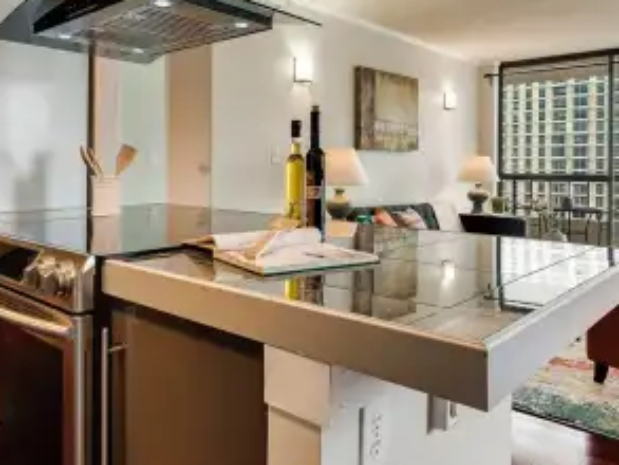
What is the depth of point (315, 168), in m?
1.524
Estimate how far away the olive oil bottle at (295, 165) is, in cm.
161.6
